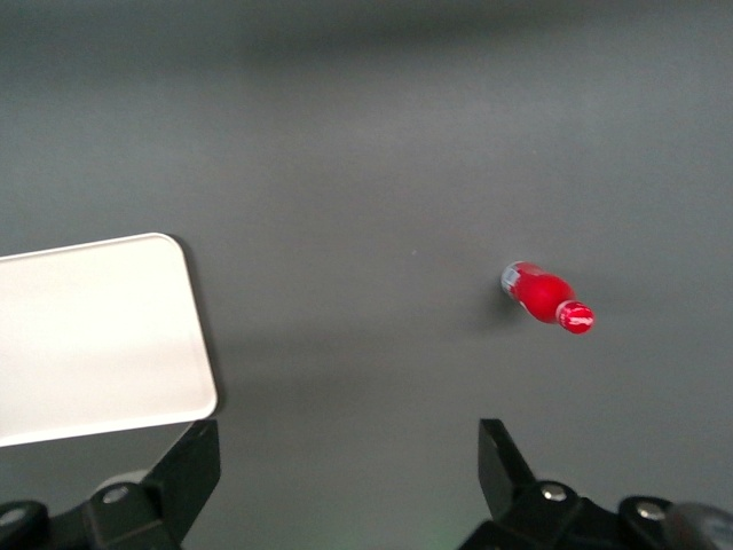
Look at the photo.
How far in the gripper's pointing direction does the bottle lie beyond the fingertips? No need to be exact. Write numbers in words. thirty centimetres
Say whether the bottle is left of the gripper. no
